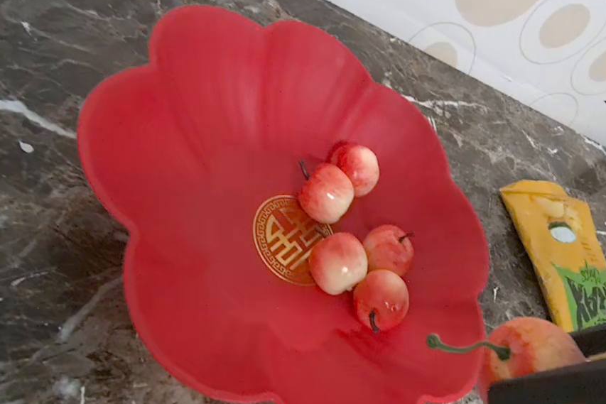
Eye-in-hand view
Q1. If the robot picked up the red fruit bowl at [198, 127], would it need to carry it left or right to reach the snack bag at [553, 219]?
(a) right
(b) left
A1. (a) right

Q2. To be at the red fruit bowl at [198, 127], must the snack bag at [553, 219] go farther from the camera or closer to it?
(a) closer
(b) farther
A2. (a) closer

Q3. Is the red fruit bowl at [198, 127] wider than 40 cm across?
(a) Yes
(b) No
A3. (b) No

